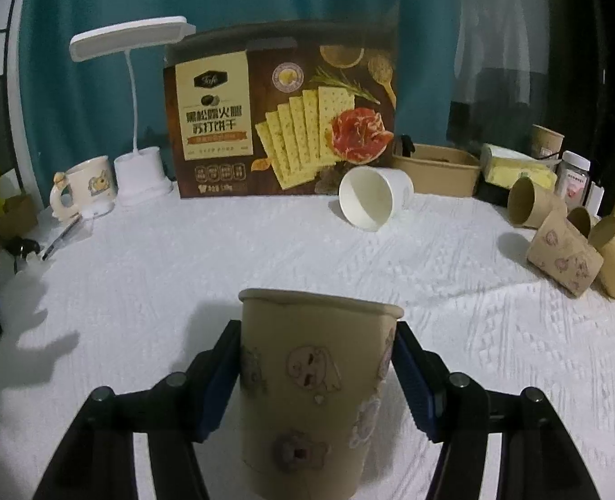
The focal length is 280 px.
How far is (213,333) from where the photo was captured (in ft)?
0.638

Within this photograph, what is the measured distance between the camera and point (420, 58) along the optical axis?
34.5 cm

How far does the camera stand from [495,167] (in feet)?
1.095

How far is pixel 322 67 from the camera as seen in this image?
298 millimetres

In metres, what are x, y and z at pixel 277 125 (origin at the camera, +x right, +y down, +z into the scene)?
(-0.042, -0.168, 0.345)

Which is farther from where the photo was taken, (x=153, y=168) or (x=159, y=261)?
(x=153, y=168)

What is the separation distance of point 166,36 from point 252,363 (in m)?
0.383

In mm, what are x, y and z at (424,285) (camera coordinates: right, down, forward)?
(104, 32, 231)

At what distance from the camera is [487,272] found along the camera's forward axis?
0.239m

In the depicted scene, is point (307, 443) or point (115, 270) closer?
point (307, 443)

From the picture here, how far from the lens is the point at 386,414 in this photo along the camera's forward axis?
13.8cm

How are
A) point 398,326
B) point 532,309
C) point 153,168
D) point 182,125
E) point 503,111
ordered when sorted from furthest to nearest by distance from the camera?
point 503,111 > point 153,168 > point 182,125 > point 532,309 > point 398,326

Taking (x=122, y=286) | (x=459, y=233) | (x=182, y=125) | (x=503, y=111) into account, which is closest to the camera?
(x=122, y=286)

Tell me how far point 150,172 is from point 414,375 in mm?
503

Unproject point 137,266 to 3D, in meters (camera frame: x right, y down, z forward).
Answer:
(-0.186, 0.017, 0.262)

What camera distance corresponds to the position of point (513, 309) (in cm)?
19.4

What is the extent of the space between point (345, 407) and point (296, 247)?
219mm

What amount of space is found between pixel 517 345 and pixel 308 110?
0.351 meters

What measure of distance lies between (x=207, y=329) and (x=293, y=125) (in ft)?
0.911

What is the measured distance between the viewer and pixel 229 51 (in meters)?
0.286

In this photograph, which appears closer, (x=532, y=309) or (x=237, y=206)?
(x=532, y=309)

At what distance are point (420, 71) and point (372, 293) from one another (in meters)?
0.381

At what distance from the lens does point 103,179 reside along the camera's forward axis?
0.392m
